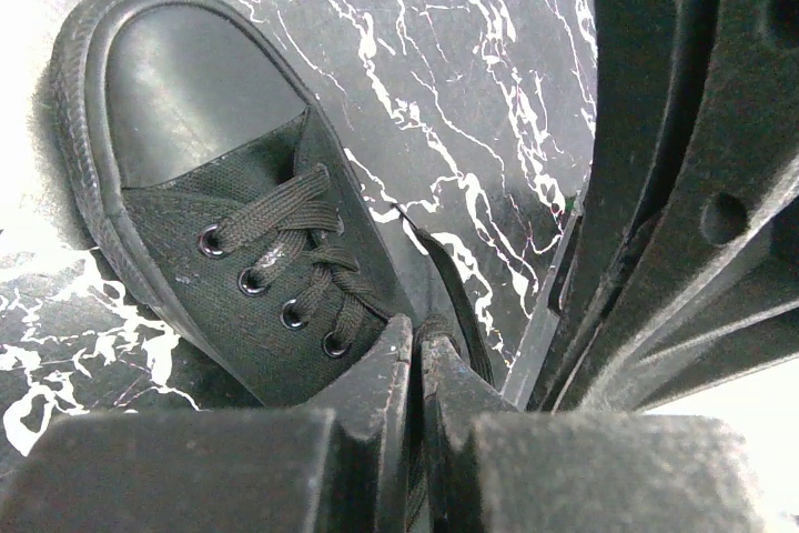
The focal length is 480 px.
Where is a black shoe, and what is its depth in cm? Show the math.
Pixel: (218, 185)
Edge pixels: (108, 260), (322, 113)
Apparent size = √((322 - 108)² + (260 - 113)²) = 260 px
Real size ≈ 7.9 cm
Distance = focal length × real size / apparent size = 480 × 7.9 / 260 = 14.6 cm
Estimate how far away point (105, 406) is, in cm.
15.1
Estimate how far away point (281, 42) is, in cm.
19.6
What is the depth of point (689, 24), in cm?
8.2
